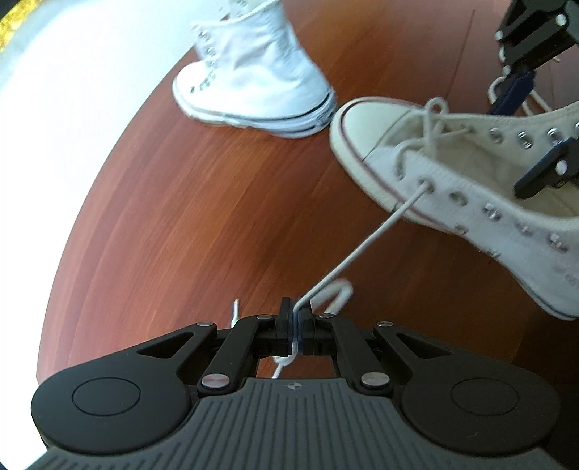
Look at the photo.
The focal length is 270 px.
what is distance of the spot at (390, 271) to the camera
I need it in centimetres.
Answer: 17.9 cm, roughly.
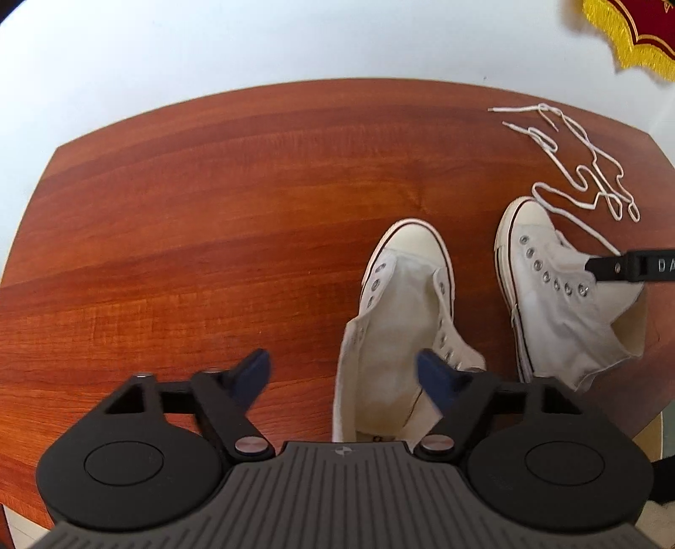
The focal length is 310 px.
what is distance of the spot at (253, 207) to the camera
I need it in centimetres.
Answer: 34.8 cm, roughly.
